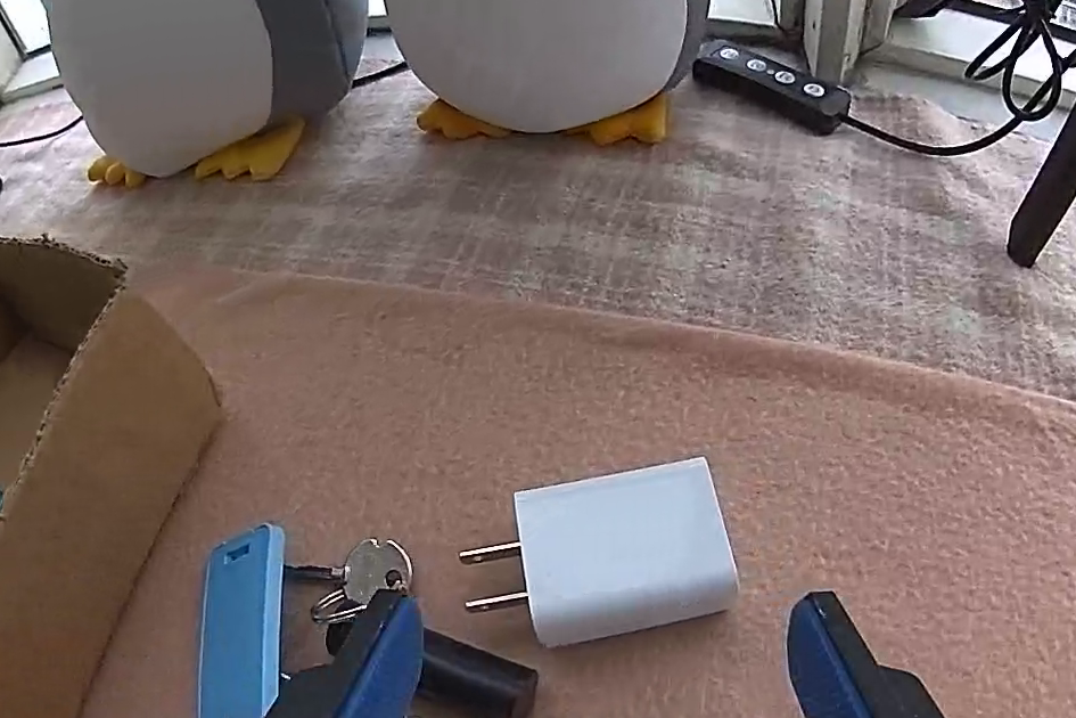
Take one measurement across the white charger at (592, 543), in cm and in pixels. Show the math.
Real size ≈ 3.6 cm
Opposite edges: (580, 480), (610, 634)
Size in the image = √((610 − 580)² + (634 − 480)²) = 157 px
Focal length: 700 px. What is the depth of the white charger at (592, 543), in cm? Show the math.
Depth = focal length × real size ÷ size in the image = 700 × 3.6 ÷ 157 = 16.1 cm
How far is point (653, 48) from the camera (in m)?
0.22
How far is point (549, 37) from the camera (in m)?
0.22
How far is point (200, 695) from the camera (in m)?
0.16
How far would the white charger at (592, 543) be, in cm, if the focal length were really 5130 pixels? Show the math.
Depth = focal length × real size ÷ size in the image = 5130 × 3.6 ÷ 157 = 117.6 cm
